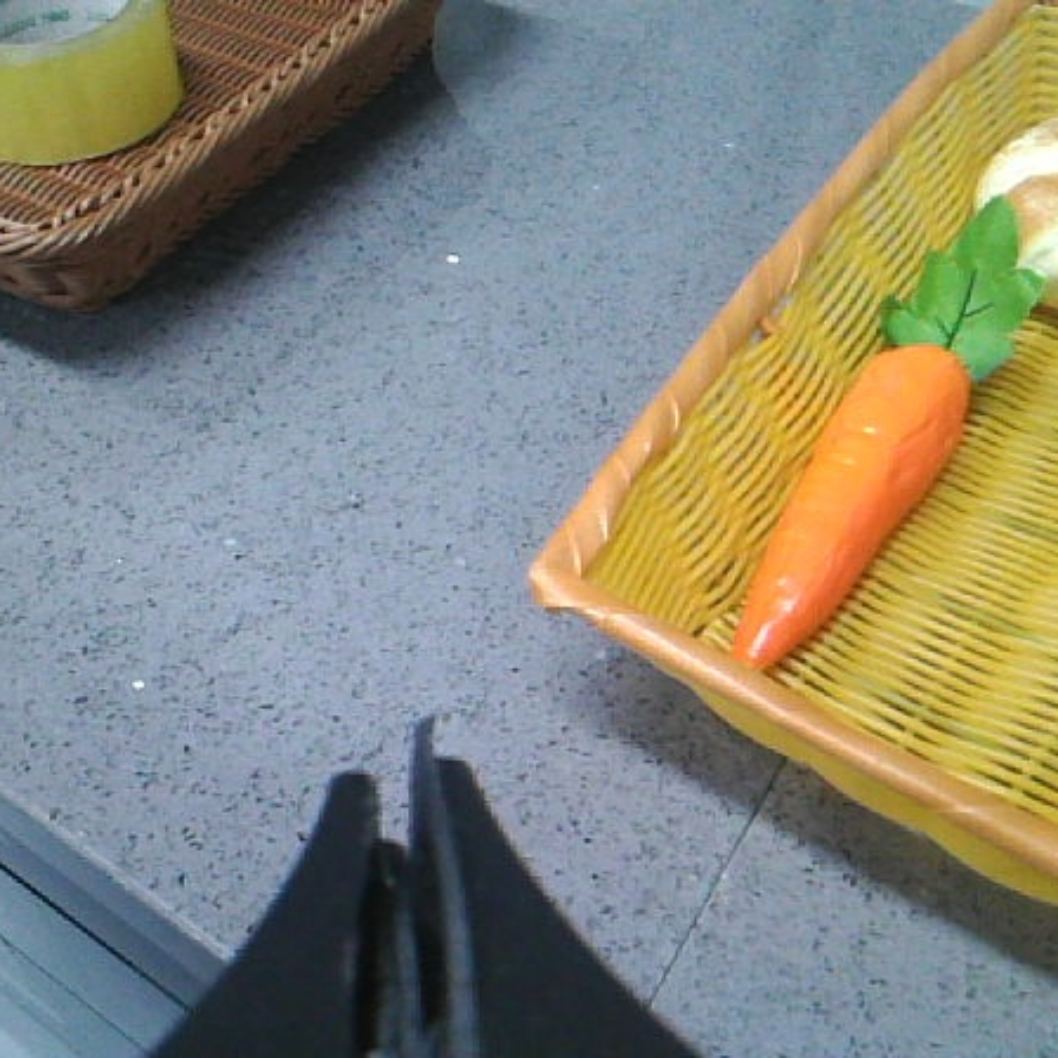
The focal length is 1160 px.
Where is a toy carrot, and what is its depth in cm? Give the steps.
Pixel: (891, 435)
Opposite edges: (840, 409), (942, 469)
Apparent size = sqrt((942 - 840)^2 + (469 - 409)^2) = 118 px
Physical size ≈ 3.6 cm
Depth = focal length * physical size / apparent size = 1160 * 3.6 / 118 = 35.4 cm
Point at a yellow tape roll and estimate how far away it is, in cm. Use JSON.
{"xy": [46, 81], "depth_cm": 50.4}
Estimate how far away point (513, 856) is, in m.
0.09
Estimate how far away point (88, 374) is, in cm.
46.4
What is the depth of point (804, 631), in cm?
34.3
